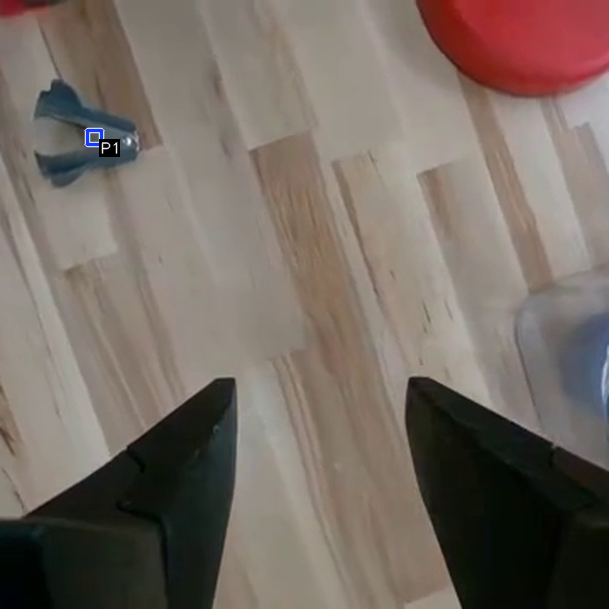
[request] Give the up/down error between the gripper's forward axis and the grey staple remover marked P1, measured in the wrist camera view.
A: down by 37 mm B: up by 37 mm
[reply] B
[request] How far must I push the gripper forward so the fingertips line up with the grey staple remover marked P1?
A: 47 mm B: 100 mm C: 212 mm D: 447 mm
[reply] C
